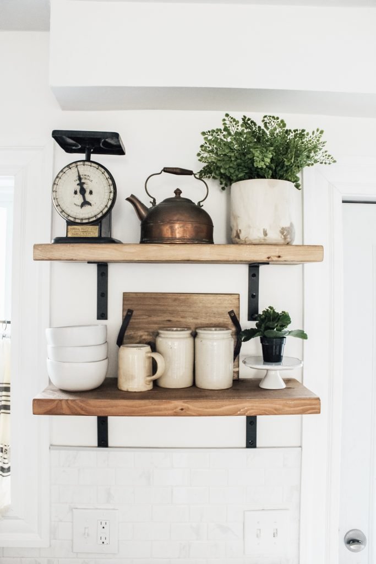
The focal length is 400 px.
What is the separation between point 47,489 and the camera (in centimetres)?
120

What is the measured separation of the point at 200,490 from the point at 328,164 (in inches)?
40.7

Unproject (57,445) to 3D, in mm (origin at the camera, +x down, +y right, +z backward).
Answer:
(490, -392, -1215)

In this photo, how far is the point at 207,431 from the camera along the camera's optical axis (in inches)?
47.9

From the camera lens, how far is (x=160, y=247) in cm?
99

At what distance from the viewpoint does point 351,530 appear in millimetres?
1309

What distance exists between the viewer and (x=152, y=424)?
1.22 meters

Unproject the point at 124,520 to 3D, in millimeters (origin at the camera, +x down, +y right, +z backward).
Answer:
(709, -189, -1204)

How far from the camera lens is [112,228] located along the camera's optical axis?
3.95 ft

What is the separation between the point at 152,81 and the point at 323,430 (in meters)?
1.12

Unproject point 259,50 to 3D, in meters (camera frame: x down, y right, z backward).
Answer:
(-0.63, 0.19, -1.11)

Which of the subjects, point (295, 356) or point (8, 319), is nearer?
point (295, 356)

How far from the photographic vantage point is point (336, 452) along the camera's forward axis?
4.01 feet

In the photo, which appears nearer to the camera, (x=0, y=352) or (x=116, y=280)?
(x=116, y=280)

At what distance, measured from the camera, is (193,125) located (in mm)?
1228

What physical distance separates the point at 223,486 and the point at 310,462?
0.89ft

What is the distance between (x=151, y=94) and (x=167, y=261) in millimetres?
487

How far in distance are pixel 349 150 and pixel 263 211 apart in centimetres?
45

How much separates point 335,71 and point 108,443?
1247 mm

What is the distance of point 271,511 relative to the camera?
1.20m
